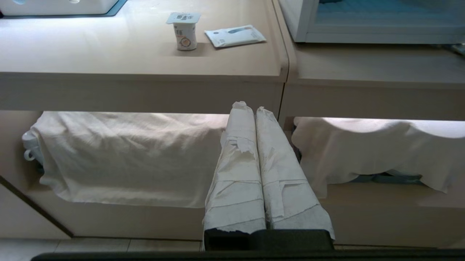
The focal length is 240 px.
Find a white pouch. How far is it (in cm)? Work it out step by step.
Pixel: (239, 35)
Edge pixels: (210, 39), (260, 32)
Apparent span = sqrt((260 - 210)^2 + (39 - 32)^2) = 50 px
True span: about 12.1 cm
Distance = focal length * true span / apparent span = 240 * 12.1 / 50 = 58.1 cm
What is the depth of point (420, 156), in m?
0.739
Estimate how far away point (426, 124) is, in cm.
70.3
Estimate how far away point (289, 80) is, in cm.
44.1
